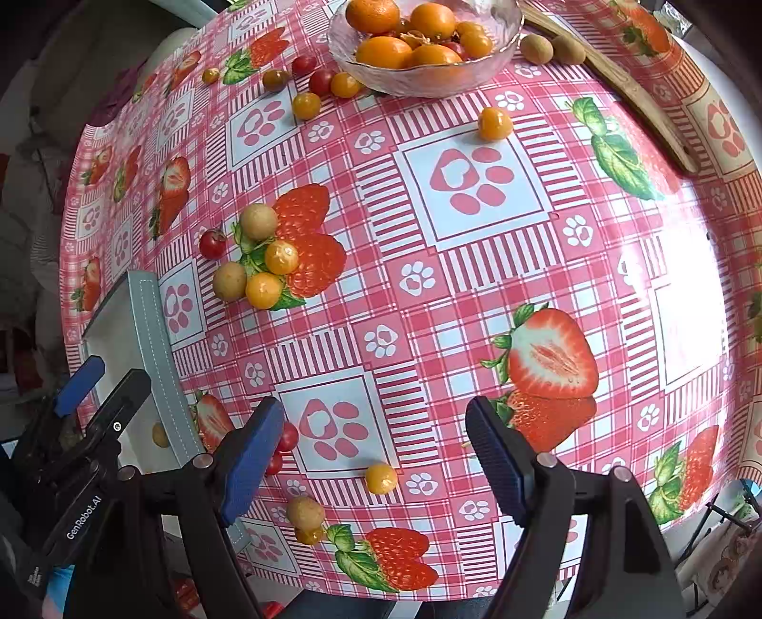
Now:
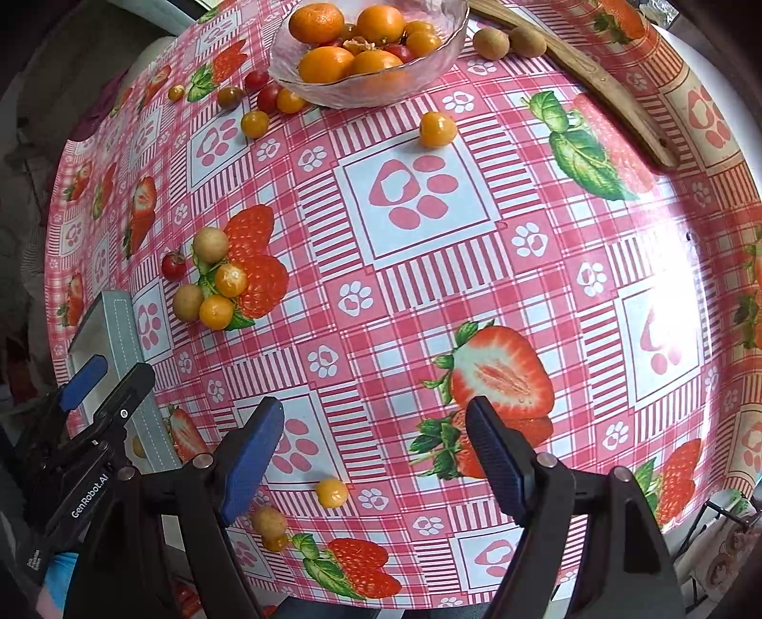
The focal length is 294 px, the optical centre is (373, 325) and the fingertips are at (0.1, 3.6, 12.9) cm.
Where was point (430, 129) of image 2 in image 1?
[489, 123]
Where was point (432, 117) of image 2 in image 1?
[490, 112]
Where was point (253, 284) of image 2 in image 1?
[304, 262]
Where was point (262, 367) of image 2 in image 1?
[311, 348]
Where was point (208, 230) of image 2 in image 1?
[257, 206]
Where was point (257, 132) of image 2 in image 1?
[308, 113]
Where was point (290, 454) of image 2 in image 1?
[336, 439]
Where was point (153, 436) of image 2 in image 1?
[178, 423]
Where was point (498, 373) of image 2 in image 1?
[551, 353]
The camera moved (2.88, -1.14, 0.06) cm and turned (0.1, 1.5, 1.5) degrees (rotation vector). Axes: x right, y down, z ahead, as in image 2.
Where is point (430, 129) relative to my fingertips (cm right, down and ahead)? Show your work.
Match in image 1: (489, 123)
Lens distortion: too large to triangulate
Depth ~ 12.4 cm
Right of the camera ~ 2.9 cm
Down from the camera ~ -10.0 cm
Offset = (right, down, depth) - fingertips = (2.9, -10.0, 12.4) - (0.1, 3.6, 12.9) = (2.8, -13.6, -0.5) cm
Would closing now pinch that exact spot? no
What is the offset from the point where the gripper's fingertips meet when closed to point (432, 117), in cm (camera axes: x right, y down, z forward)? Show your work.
Match in image 1: (490, 112)
Lens distortion: too large to triangulate
Depth ~ 12.1 cm
Right of the camera ~ 3.0 cm
Down from the camera ~ -10.6 cm
Offset = (right, down, depth) - fingertips = (3.0, -10.6, 12.1) - (0.1, 3.6, 12.9) = (2.9, -14.2, -0.8) cm
Would closing now pinch that exact spot? no
